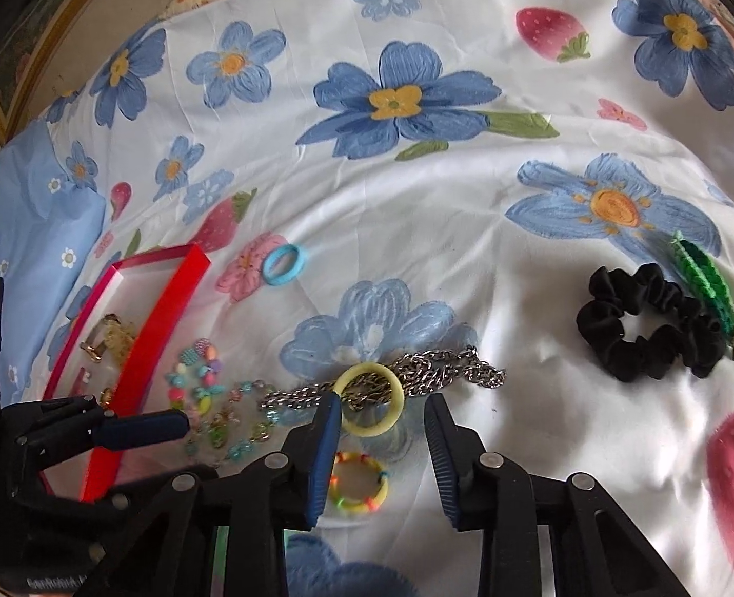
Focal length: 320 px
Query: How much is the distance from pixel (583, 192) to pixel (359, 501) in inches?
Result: 9.9
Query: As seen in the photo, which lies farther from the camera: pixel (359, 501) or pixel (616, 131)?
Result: pixel (616, 131)
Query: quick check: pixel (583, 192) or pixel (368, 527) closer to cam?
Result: pixel (368, 527)
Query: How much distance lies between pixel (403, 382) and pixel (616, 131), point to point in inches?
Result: 14.5
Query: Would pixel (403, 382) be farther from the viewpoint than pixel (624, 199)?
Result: no
